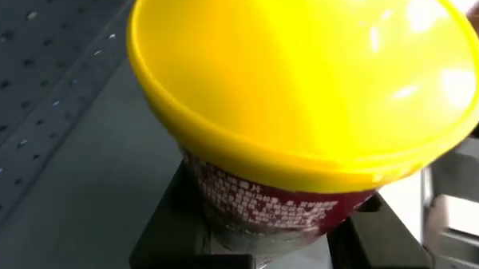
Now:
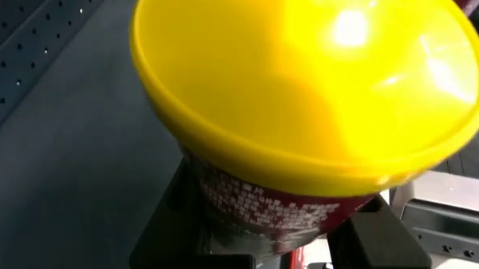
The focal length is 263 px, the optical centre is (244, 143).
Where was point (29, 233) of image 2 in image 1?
[93, 245]
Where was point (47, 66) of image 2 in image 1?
[104, 81]
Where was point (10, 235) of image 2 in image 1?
[77, 246]
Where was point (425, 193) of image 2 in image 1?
[460, 224]
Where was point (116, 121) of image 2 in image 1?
[169, 139]
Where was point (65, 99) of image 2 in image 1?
[121, 114]
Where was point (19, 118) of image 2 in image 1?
[80, 131]
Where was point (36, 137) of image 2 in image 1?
[96, 151]
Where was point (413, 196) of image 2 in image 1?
[447, 225]
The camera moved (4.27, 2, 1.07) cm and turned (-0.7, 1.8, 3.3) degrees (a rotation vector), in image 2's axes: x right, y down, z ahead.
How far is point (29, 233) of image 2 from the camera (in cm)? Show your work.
Match in image 1: (93, 245)
Lens distortion: small
With the camera's turn undone = (93, 245) rotated by (0.7, -1.8, -3.3) degrees = (89, 252)
Parallax in x = 89 - 29 = 60 px
Pixels from centre = 89 - 244 = -155 px
Depth = (focal length * move right - pixels from centre * move ahead) / parallax = (263 * 4.27 - (-155) * 1.07) / 60 = (1123.01 - (-165.85)) / 60 = 1288.86 / 60 = 21.5 cm
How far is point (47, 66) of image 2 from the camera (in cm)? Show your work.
Match in image 1: (104, 81)
Lens distortion: small
With the camera's turn undone = (104, 81) rotated by (0.7, -1.8, -3.3) degrees = (89, 85)
Parallax in x = 89 - 47 = 42 px
Pixels from centre = 89 - 244 = -155 px
Depth = (focal length * move right - pixels from centre * move ahead) / parallax = (263 * 4.27 - (-155) * 1.07) / 42 = (1123.01 - (-165.85)) / 42 = 1288.86 / 42 = 30.7 cm
